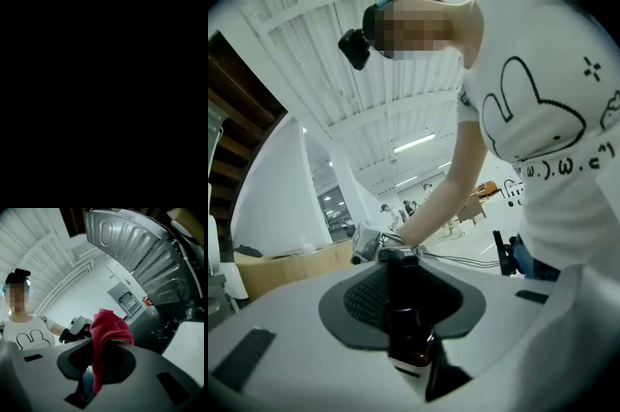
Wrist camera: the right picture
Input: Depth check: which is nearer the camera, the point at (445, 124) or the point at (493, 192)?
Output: The point at (445, 124).
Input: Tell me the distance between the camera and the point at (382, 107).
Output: 1.64 meters.
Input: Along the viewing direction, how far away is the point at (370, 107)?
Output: 1.60 meters.
